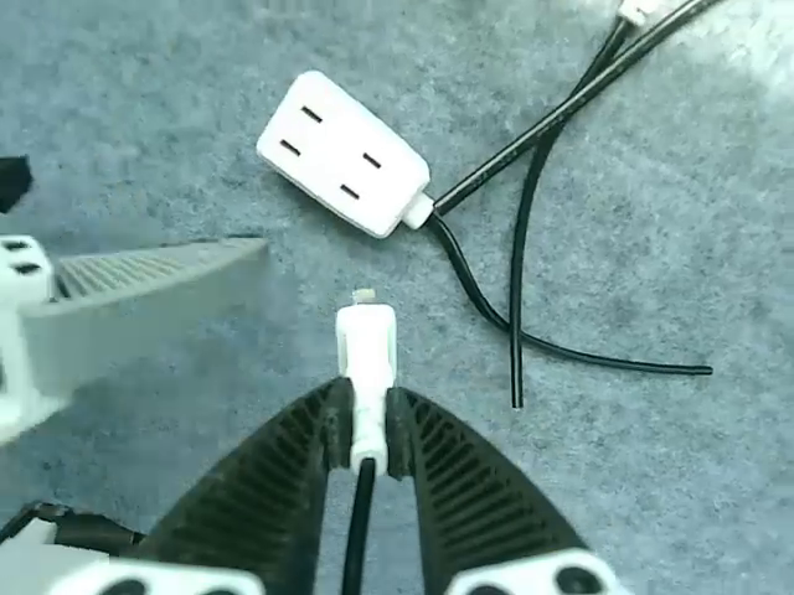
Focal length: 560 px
The width across the plug at (324, 141) works out to 31 millimeters.
The plug at (324, 141) appears at a camera distance of 170 millimeters.
The true length of the plug at (324, 141), not its pixel size, is 57 millimeters.
